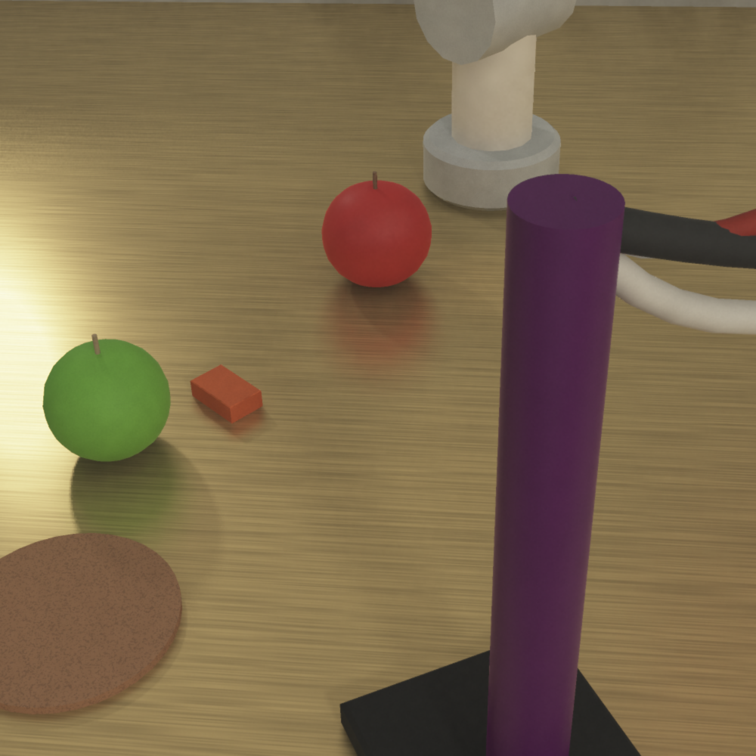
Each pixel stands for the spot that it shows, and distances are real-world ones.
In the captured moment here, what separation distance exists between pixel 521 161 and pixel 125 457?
0.331 meters

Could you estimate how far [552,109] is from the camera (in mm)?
917

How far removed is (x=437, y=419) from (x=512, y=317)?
319mm

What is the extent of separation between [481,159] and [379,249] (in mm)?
130

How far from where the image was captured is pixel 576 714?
1.484ft

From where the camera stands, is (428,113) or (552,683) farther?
(428,113)

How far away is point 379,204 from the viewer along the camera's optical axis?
687 mm

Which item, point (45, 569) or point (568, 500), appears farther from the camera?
point (45, 569)

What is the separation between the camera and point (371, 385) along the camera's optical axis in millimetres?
645

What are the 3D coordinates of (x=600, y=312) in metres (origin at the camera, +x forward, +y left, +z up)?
(0.297, -0.054, 0.016)

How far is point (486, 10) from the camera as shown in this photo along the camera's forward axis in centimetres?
71.1

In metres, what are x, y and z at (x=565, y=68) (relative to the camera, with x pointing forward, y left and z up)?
(0.979, -0.150, 0.247)

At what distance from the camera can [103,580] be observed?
0.530 m

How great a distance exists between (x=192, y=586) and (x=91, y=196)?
1.245ft

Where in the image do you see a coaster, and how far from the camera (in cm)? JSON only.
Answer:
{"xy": [82, 620], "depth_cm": 51.2}

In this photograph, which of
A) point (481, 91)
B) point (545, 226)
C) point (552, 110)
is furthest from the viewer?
point (552, 110)

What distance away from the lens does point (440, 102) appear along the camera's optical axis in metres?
0.933

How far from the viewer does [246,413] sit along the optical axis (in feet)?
2.053
